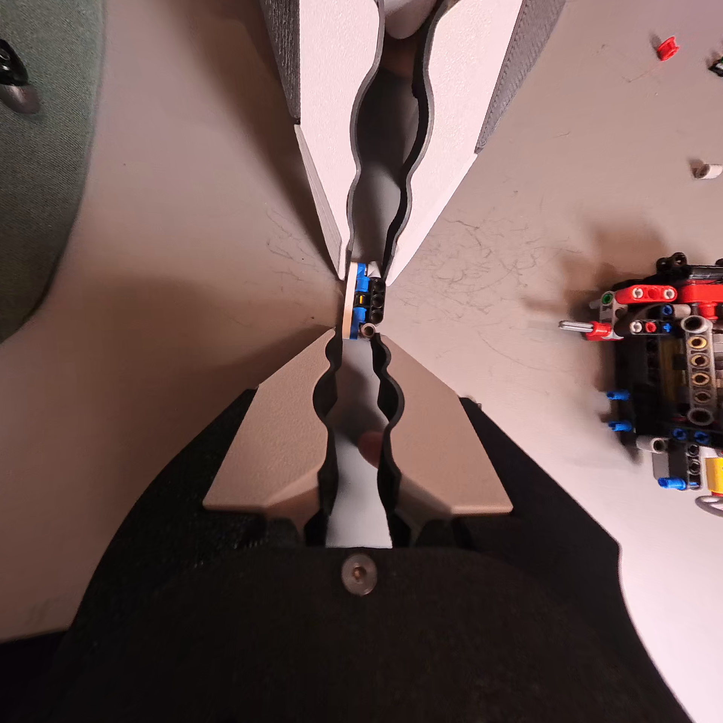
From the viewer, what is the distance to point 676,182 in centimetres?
17.8

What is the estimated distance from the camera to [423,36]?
0.329ft

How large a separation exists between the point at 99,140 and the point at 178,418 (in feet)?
0.48

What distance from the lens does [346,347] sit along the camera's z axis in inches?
6.13

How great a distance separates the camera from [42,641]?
0.13 meters

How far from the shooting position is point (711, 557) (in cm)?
16.0

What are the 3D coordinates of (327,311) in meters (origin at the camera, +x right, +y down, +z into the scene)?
(-0.018, -0.026, 0.156)

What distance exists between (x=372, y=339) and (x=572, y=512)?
9.6cm

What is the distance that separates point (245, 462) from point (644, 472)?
0.20 meters

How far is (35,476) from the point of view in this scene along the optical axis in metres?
0.14

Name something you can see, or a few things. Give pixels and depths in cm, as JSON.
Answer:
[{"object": "white sleeve", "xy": [707, 170], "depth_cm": 17.5}]

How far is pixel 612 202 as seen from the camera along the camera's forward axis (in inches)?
6.86

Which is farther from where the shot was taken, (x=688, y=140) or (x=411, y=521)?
(x=688, y=140)

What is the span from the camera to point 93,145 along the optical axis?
0.506ft

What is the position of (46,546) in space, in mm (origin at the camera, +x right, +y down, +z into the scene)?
(-141, 83, 136)

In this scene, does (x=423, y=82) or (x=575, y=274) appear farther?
(x=575, y=274)

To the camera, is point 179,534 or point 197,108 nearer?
point 179,534

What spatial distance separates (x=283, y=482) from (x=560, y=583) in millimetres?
55
